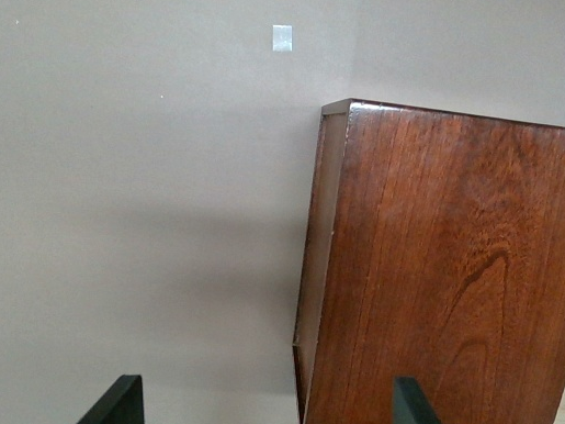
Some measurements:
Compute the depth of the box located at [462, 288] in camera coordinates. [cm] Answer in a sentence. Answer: The estimated depth of the box located at [462, 288] from the camera is 38.2 centimetres.
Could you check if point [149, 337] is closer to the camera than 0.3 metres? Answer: no
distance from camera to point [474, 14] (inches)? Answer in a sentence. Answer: Relative to the camera, point [474, 14] sits at a depth of 20.9 inches.
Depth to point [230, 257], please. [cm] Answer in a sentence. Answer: Point [230, 257] lies at roughly 58.5 centimetres from the camera.
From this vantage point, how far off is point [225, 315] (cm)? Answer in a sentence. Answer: The distance between the lens and point [225, 315] is 60.2 centimetres.
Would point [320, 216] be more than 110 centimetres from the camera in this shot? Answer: no
